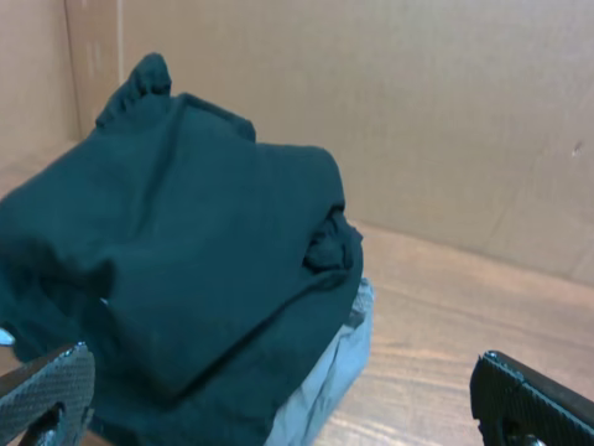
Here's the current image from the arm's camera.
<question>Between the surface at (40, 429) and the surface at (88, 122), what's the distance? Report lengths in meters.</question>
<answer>Straight line: 0.781 meters.</answer>
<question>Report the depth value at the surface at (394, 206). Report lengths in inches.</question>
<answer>I'd say 26.9 inches.</answer>
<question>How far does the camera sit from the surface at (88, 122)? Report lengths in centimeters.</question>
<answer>Looks like 74.4 centimeters.</answer>
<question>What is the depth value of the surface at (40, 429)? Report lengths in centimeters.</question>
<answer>Somewhere near 8.0 centimeters.</answer>
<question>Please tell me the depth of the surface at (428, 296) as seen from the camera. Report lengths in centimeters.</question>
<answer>I'd estimate 57.2 centimeters.</answer>
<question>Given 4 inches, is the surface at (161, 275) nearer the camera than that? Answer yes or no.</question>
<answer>No.</answer>
